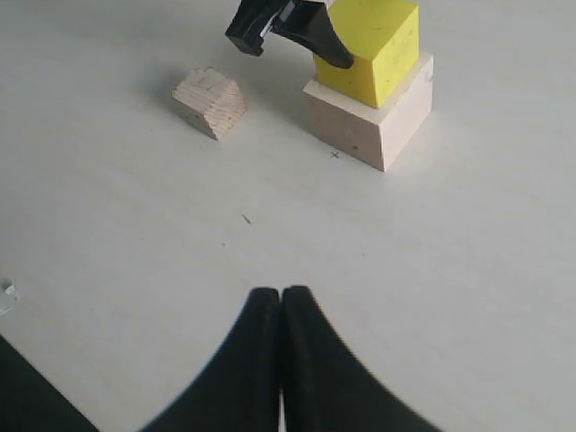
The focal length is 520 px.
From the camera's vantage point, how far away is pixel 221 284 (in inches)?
18.68

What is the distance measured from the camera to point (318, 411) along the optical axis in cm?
7.2

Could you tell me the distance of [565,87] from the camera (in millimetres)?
484

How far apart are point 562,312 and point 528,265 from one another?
41mm

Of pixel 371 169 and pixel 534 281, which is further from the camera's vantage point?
pixel 371 169

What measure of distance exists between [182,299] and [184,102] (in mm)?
192

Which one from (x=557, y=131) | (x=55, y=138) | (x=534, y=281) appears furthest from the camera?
(x=55, y=138)

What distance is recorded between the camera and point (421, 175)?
47.7cm

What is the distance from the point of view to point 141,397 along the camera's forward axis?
0.448 metres

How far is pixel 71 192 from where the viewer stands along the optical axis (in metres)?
0.555

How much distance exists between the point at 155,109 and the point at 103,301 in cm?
22.0

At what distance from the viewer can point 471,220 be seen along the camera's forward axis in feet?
1.479

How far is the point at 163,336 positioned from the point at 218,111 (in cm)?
22.0

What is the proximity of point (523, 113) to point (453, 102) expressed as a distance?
6.1 centimetres

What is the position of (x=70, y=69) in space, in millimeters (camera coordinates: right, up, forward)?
(-272, 184, 638)

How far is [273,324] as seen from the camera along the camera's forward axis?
9.8 cm

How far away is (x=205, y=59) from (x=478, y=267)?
37.3cm

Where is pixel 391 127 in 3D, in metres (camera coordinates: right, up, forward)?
(0.088, 0.075, 0.440)

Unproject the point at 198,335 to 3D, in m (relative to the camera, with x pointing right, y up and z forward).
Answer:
(-0.078, -0.103, 0.460)

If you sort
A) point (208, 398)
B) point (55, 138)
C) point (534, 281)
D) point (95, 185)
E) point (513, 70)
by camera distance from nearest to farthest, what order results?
point (208, 398)
point (534, 281)
point (513, 70)
point (95, 185)
point (55, 138)

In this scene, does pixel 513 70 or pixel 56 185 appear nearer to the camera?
pixel 513 70

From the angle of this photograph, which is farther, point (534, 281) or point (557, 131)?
point (557, 131)

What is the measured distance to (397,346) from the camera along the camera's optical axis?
422 mm
